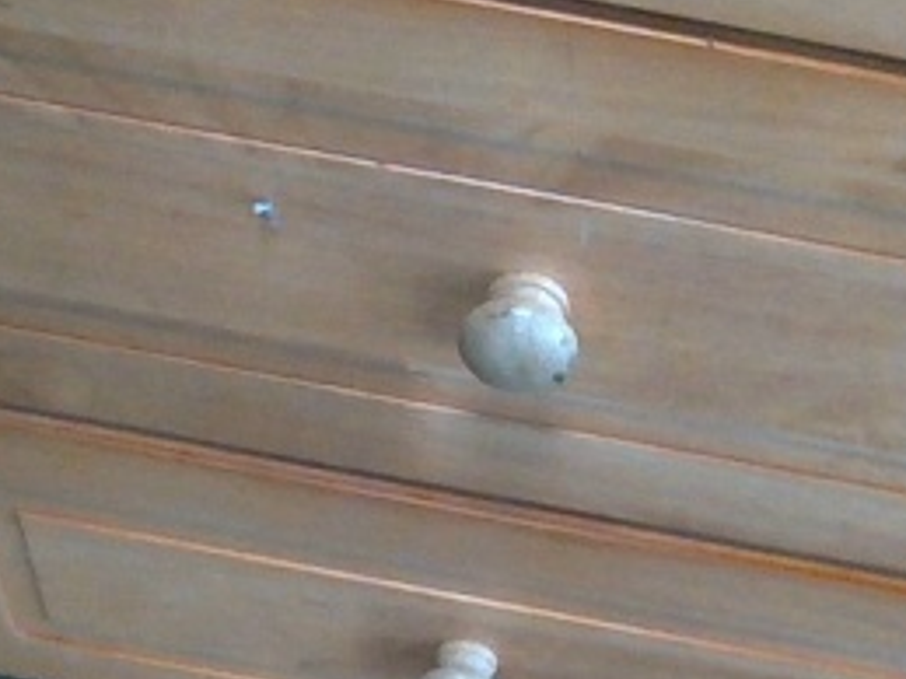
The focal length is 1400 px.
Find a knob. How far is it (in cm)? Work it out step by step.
Position in the image: (522, 344)
Endpoints: (519, 274), (519, 390)
Apparent size = 390 - 274 = 116 px
Physical size ≈ 2.5 cm
Depth = focal length · physical size / apparent size = 1400 · 2.5 / 116 = 30.2 cm
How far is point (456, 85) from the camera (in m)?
0.265
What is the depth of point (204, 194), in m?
0.296
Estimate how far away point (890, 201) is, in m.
0.270
